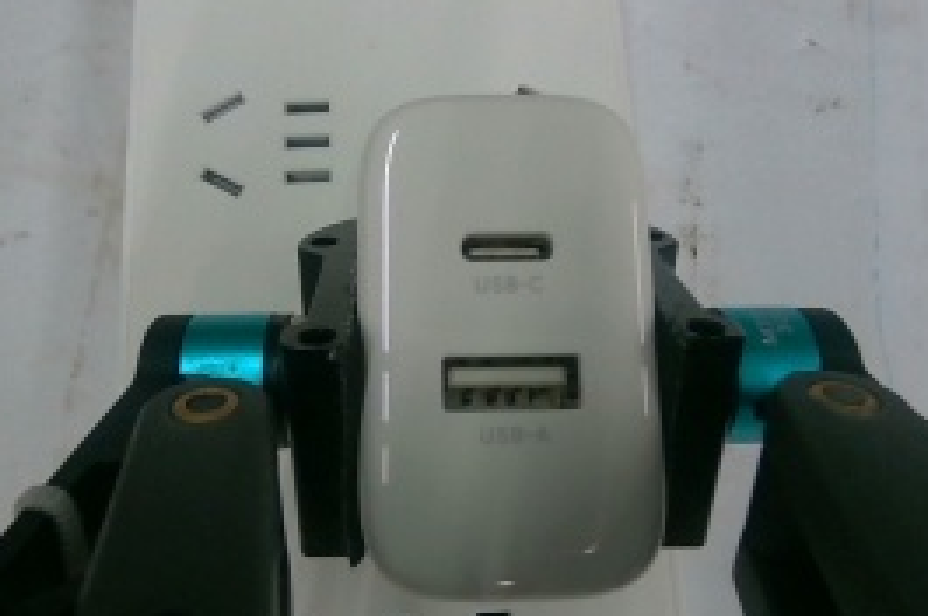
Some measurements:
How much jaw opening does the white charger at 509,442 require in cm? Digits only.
3.3
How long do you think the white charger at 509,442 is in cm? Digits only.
5.9
